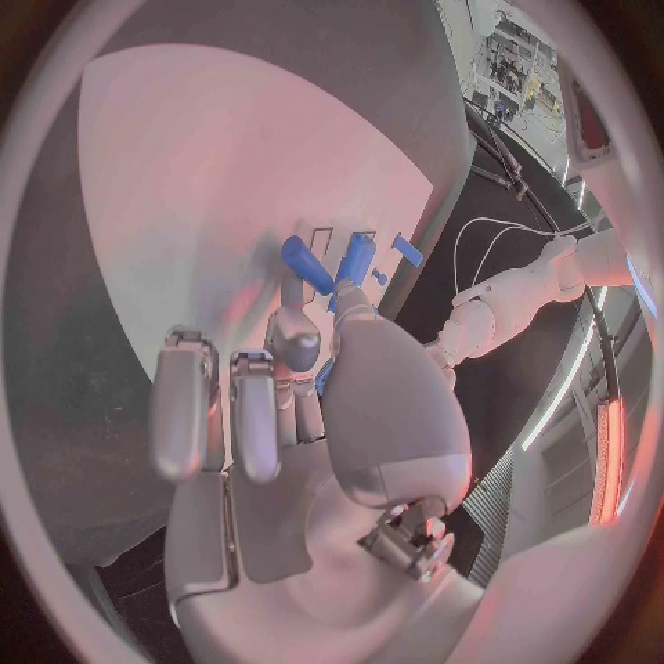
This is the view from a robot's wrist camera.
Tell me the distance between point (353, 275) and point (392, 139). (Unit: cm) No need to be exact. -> 11 cm.
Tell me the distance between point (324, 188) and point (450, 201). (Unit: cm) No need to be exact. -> 52 cm.
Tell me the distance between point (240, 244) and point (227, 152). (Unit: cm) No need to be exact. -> 4 cm.
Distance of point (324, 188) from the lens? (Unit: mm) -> 112 mm.
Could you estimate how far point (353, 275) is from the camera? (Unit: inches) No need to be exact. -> 6 in.
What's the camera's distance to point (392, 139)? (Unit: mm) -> 129 mm.
